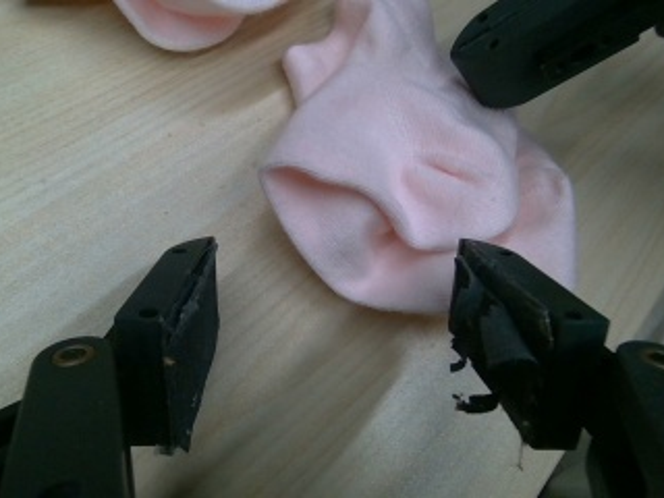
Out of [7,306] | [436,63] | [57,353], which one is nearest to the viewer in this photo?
[57,353]

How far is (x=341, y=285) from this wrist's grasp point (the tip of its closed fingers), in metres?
0.01

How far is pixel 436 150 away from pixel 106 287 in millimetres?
85

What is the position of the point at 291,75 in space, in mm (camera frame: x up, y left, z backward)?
(53, 13, -138)

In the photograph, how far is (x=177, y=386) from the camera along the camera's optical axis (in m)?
0.07

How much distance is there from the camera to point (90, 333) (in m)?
0.10

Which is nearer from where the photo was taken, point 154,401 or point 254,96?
point 154,401

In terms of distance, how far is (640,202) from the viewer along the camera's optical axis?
0.17 m

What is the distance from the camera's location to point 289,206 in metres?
0.10

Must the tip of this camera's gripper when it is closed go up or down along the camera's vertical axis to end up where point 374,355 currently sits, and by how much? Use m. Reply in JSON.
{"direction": "down", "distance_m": 0.020}

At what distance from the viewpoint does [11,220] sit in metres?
0.10

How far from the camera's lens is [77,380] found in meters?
0.06

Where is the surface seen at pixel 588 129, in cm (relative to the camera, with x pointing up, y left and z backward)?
(4.4, -9.4, -17.3)

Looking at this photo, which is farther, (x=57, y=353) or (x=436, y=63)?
(x=436, y=63)

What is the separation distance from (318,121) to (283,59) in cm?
4.9

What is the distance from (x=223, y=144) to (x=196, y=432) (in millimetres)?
76

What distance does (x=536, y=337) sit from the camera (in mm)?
67

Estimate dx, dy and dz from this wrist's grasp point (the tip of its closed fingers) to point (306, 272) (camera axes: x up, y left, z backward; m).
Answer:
(0.001, 0.008, -0.006)

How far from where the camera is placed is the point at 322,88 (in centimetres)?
11.3

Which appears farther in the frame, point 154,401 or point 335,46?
point 335,46

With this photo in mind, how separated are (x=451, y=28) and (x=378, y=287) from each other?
120 millimetres

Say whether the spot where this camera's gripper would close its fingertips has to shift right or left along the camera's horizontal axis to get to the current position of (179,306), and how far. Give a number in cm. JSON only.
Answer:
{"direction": "left", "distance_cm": 2.6}

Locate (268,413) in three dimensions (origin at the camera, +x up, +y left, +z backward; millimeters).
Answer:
(-39, 15, -105)

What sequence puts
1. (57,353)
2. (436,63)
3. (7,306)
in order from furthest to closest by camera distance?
(436,63)
(7,306)
(57,353)

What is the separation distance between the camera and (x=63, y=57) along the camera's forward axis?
0.12 meters
